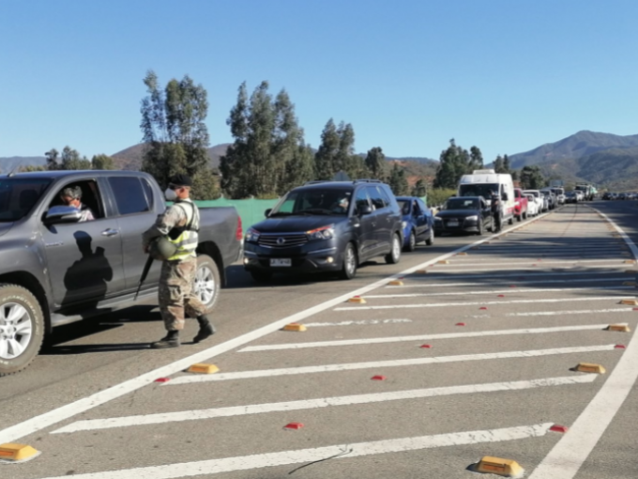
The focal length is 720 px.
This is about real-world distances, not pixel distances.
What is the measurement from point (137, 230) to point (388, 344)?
299 centimetres

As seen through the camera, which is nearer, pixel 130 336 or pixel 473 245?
pixel 130 336

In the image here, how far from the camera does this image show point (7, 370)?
242 inches

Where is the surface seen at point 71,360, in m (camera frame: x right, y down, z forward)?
(-2.32, 1.13, 6.83)

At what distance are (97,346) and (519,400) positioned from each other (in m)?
4.34

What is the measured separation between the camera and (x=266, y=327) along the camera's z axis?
8235 mm

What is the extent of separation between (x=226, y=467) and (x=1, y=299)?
3010 mm

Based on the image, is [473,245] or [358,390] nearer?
[358,390]

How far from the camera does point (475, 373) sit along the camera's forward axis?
6.08 m

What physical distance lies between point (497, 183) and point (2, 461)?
2756 centimetres

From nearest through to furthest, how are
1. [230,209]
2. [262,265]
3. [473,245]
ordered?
[230,209] → [262,265] → [473,245]

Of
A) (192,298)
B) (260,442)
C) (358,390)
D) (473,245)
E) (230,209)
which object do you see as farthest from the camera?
(473,245)

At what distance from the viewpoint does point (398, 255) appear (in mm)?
15449

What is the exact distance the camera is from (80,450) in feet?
14.3

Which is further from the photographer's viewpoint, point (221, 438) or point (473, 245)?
point (473, 245)

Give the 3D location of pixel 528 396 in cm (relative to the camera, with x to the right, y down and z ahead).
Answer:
(157, 118, 537)

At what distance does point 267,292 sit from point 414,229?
8593 millimetres

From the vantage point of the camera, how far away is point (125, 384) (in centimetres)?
585

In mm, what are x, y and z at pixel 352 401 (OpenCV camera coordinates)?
(246, 1192, 5312)

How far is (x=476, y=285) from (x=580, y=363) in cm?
545

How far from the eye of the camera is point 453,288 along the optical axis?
11336 mm

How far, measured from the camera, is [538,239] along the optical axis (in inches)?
902

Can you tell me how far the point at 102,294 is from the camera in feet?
24.1
